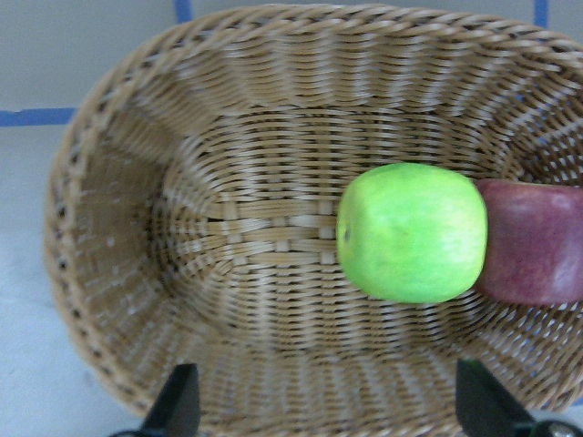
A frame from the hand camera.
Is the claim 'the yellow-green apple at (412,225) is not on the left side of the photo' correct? Yes
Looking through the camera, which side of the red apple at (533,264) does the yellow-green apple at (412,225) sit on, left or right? Left
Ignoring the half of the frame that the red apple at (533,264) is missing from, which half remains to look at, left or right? Right
